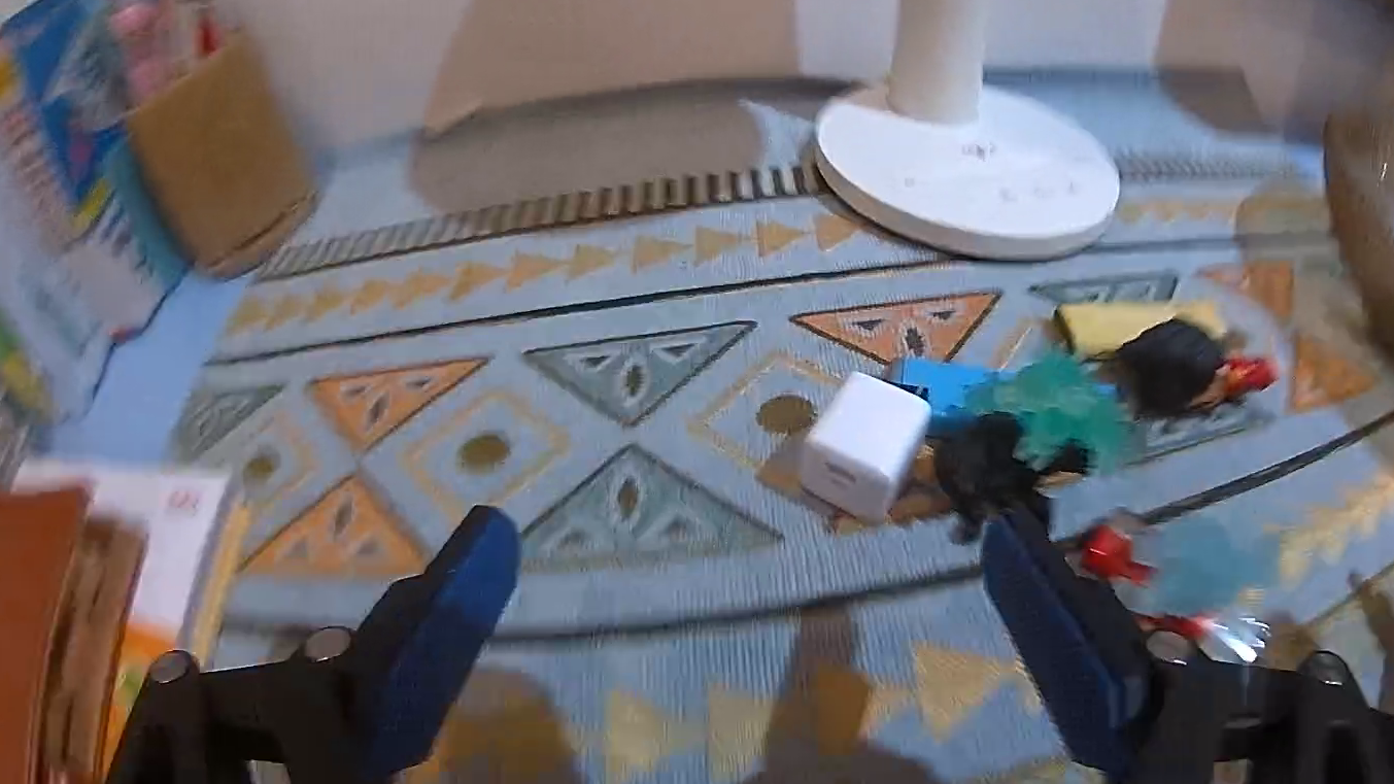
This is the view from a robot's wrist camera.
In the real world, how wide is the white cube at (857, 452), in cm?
3 cm
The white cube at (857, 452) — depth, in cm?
16 cm
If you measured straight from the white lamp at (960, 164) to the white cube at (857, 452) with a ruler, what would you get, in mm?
178 mm
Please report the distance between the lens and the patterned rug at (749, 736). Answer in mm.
131 mm
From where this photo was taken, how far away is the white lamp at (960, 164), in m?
0.28 m
